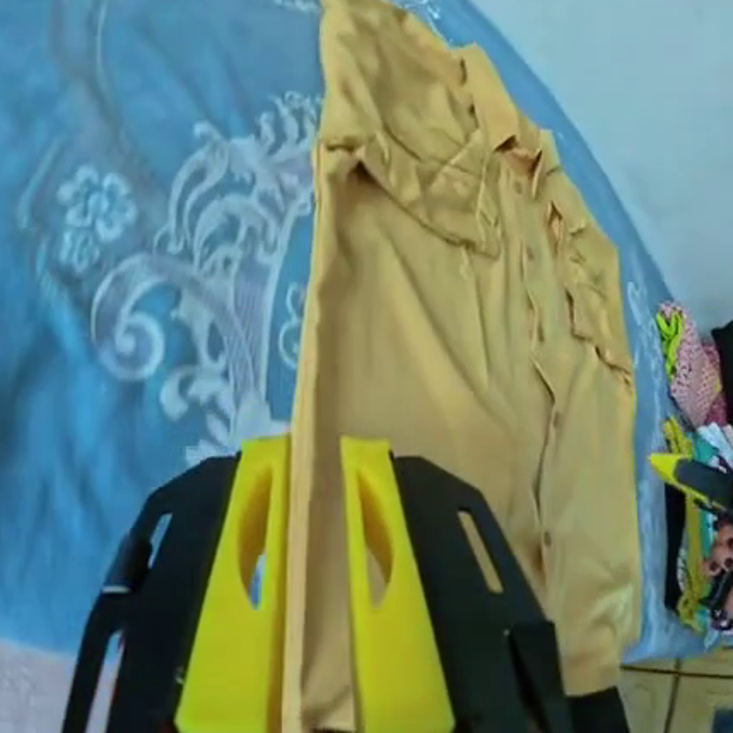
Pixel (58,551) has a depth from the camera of 16 cm.
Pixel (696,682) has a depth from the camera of 132 cm.
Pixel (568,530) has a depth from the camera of 48 cm.
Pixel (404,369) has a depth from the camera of 35 cm.
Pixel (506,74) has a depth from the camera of 76 cm.
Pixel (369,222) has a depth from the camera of 37 cm.
